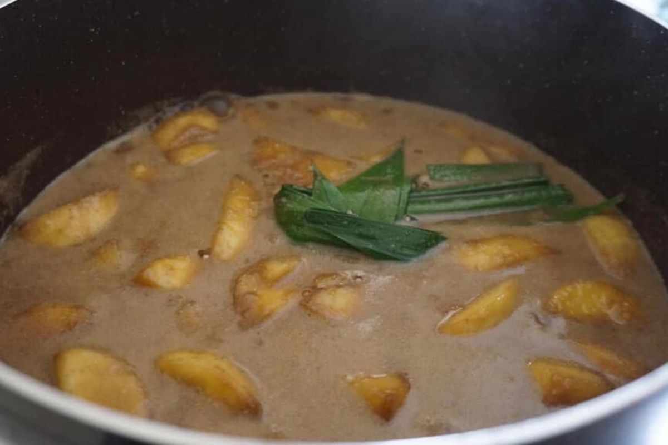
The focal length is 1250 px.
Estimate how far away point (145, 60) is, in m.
0.571
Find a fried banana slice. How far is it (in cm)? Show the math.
Position in the image: (213, 379)
Edges: (163, 354), (261, 405)
Apparent size = √((261 − 163)² + (405 − 354)²) = 110 px
Actual size ≈ 4.0 cm
Distance = focal length × actual size ÷ apparent size = 1250 × 4.0 ÷ 110 = 45.5 cm
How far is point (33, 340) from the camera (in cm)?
47.6
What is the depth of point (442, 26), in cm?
58.7
